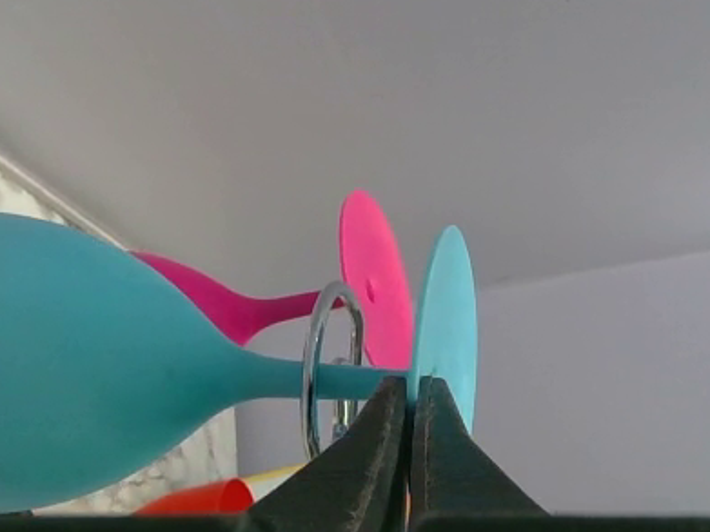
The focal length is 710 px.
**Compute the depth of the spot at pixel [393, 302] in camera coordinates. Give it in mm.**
Maybe 287 mm.

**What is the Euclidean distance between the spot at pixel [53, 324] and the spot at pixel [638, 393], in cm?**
About 94.3 cm, straight-line.

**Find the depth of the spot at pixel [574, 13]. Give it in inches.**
About 19.3 in.

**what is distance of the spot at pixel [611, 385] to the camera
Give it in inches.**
The depth is 37.8 in.

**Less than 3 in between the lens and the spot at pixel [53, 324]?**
no

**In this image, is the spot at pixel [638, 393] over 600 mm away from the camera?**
yes

